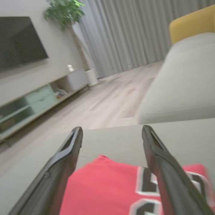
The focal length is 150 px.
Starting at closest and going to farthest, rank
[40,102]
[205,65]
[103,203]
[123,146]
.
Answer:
[103,203] → [123,146] → [205,65] → [40,102]

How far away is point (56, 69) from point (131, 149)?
2956 mm

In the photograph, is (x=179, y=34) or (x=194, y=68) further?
(x=179, y=34)

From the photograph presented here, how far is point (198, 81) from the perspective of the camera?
55.6cm

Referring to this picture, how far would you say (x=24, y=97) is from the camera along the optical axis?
200.9 cm

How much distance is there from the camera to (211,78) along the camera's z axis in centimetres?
53.9

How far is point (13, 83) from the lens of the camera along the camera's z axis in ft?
7.227

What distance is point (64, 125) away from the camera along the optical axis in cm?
179.7

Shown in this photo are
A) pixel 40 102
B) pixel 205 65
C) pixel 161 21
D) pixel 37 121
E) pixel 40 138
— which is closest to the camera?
pixel 205 65

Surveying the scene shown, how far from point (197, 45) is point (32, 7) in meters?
2.804

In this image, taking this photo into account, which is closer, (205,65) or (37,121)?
(205,65)

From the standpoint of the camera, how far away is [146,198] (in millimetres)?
152

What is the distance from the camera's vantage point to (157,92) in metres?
0.642

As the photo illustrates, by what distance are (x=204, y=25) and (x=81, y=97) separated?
7.357 ft

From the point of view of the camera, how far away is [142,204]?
147 mm

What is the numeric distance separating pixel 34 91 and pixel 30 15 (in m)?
1.478

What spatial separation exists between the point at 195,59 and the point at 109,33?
318.9 cm

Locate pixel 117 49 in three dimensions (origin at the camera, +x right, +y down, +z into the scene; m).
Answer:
(0.260, -1.419, 3.708)

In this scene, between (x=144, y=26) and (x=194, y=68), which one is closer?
(x=194, y=68)

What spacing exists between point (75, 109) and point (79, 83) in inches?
36.37

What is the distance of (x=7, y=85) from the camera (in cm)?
212.5

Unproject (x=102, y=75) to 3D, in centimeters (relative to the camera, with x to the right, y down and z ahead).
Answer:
(-13.6, -88.0, 419.5)

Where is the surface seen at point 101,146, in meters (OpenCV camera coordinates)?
(-0.015, 0.099, 0.371)
